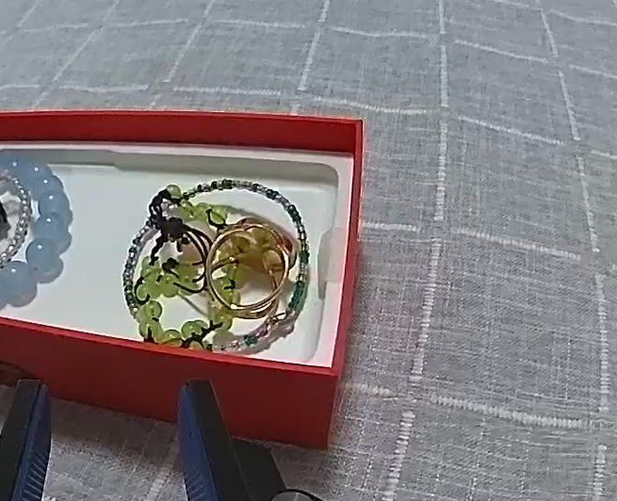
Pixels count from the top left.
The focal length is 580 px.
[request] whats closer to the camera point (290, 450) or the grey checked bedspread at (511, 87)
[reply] Point (290, 450)
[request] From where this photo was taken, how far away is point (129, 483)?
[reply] 17.5 cm
